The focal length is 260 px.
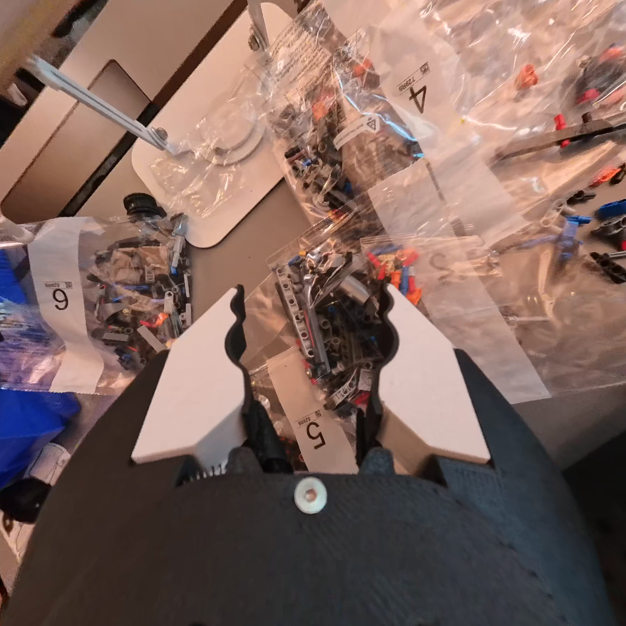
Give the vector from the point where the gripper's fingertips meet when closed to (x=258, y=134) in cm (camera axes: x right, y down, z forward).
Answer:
(-5.4, -16.1, 10.8)

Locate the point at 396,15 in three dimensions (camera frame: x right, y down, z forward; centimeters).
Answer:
(5.9, -20.9, 18.5)

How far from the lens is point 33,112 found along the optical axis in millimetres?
356

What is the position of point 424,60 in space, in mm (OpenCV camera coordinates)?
(82, -186, 193)

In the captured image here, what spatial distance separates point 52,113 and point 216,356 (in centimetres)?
49.1

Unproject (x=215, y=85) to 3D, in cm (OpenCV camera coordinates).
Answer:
(-10.4, -24.3, 28.0)

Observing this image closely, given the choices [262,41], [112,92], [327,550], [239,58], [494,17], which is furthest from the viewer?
[112,92]

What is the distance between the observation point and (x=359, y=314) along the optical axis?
8.02 inches

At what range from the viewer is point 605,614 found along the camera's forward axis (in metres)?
0.040

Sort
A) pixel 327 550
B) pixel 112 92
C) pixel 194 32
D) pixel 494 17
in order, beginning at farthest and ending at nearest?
pixel 112 92 > pixel 194 32 > pixel 494 17 > pixel 327 550

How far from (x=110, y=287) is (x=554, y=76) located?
16.83 inches

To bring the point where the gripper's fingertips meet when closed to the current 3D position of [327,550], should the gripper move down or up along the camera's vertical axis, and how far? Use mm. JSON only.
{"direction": "down", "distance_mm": 54}

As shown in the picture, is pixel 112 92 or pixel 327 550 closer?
pixel 327 550

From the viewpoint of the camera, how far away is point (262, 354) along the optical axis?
9.97 inches

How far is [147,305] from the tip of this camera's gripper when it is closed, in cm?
20.4

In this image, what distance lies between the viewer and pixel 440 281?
194mm

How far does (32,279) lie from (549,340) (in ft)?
1.466

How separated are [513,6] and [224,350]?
0.309 meters

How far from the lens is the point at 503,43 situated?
199 mm

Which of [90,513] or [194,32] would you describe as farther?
[194,32]

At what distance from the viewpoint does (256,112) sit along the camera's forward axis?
0.250m

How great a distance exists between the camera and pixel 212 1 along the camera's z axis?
11.44 inches

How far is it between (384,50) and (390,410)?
0.252 metres

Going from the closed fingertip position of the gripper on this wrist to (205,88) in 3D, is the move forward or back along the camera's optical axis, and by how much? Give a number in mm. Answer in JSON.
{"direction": "forward", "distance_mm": 132}

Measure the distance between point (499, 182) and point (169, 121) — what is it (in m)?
0.336

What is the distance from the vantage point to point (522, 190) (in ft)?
0.675

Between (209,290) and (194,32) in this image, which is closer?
(209,290)
